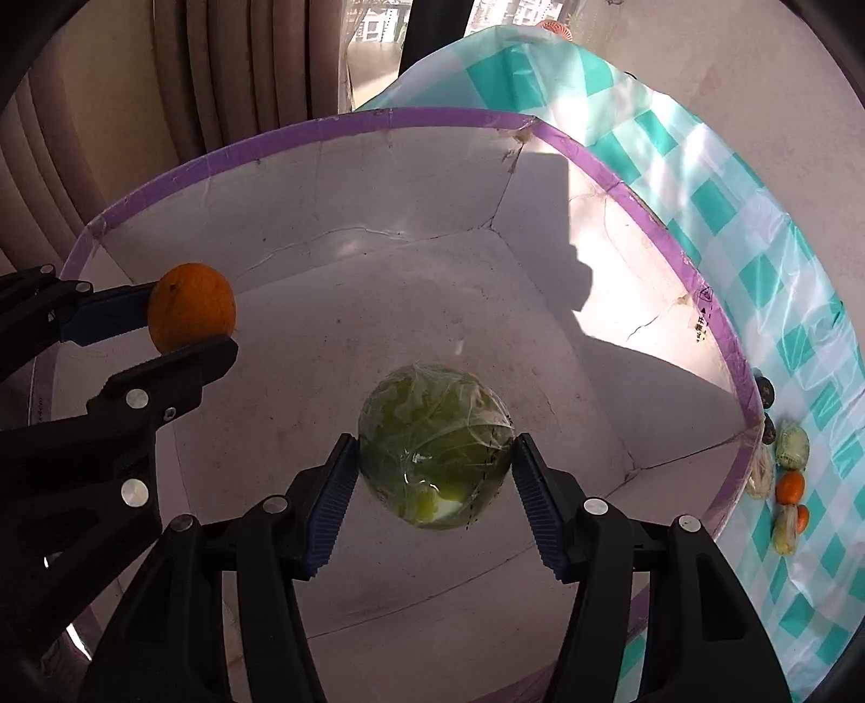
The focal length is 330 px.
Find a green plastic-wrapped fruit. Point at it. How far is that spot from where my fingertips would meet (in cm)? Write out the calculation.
Where the fingertips would meet: at (438, 450), depth ≈ 12.9 cm
Green plastic-wrapped fruit: at (436, 445), depth ≈ 9.5 cm
Ahead = object depth - fingertip depth = 9.5 - 12.9 = -3.4 cm
Right of the fingertips ≈ -0.1 cm
Down from the fingertips ≈ -1.1 cm
Total distance = √(ahead² + right² + down²) = √((-3.4)² + (-0.1)² + (-1.1)²) = 3.6 cm
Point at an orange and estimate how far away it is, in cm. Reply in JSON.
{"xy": [192, 306], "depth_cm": 8.8}
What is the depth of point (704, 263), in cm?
26.7
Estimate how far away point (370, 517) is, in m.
0.171
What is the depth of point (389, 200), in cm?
21.3
